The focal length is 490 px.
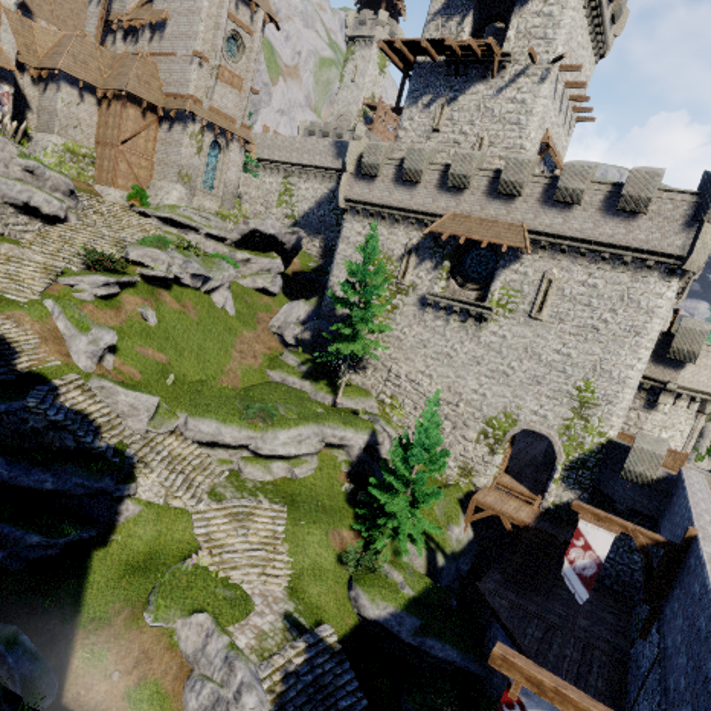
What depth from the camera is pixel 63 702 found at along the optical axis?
1393 cm

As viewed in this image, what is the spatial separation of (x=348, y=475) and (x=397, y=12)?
75801 mm

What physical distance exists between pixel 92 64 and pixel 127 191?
875cm

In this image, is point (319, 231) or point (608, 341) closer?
point (608, 341)

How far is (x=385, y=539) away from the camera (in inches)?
869

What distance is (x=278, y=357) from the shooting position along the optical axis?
32.9 meters

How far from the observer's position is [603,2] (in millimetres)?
34789

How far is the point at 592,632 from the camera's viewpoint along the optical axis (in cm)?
2028

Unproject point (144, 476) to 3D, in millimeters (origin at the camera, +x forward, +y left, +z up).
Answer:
(19961, 8968, -5182)

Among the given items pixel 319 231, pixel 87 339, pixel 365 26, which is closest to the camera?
pixel 87 339

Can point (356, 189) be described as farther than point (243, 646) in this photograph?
Yes

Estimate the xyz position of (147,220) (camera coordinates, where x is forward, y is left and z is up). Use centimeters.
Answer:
(3590, 1525, 969)

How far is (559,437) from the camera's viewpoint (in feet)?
87.6

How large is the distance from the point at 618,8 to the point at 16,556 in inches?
1884

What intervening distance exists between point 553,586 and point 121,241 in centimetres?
2938

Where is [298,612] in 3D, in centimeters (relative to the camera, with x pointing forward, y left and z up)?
(1849, 229, -1022)

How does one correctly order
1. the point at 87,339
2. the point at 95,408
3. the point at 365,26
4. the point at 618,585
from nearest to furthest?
the point at 95,408
the point at 87,339
the point at 618,585
the point at 365,26

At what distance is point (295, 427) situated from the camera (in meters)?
24.8

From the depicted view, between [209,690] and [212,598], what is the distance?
3.62 m

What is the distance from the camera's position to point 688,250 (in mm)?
23584

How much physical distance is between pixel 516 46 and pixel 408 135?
8.36 meters

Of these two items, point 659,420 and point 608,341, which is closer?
point 608,341

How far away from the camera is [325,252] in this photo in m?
50.1
